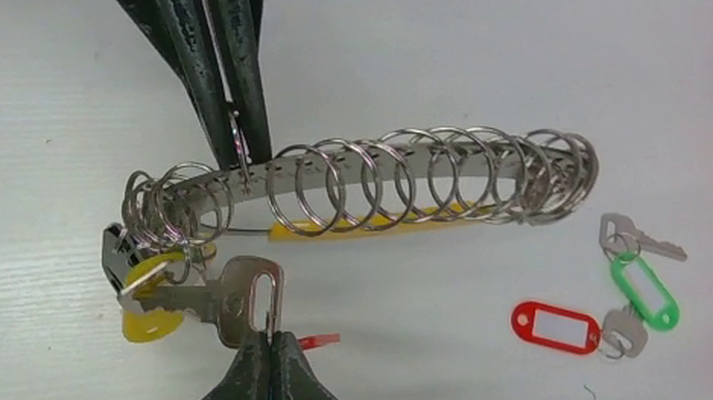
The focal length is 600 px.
(1) When shrinking the frame from the right edge only, which survives the crop longest, the red-tagged key located at x=569, y=330 or the red tag located at x=318, y=341?
a. the red tag
b. the red-tagged key
Solution: a
(2) Was the camera aimed too far left to have the red-tagged key located at x=569, y=330 centred?
a. yes
b. no
Solution: a
(3) In image terms, which way, right or left, should the gripper shift to go from the red tag located at x=318, y=341 over to the green tag located at x=633, y=274?
a. right
b. left
Solution: a
